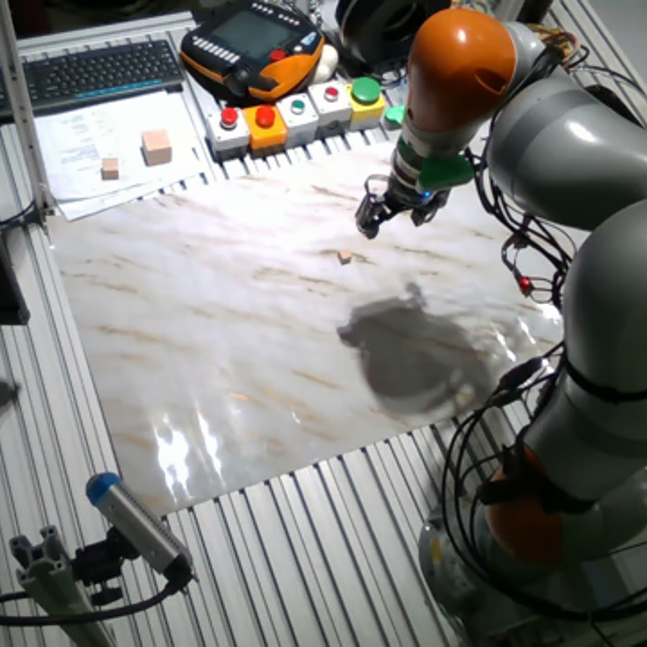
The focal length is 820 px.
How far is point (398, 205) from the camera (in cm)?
125.4
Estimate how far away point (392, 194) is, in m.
1.228
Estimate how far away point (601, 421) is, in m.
0.846
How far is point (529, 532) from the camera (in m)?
0.947
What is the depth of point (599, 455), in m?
0.871
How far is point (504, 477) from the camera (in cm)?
97.0
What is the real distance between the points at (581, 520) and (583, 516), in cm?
0.6
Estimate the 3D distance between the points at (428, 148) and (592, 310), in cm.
42.7
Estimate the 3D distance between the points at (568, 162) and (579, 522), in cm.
40.3
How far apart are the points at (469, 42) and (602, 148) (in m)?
0.223
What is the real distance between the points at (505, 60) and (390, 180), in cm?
28.9
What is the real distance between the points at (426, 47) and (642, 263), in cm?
41.1
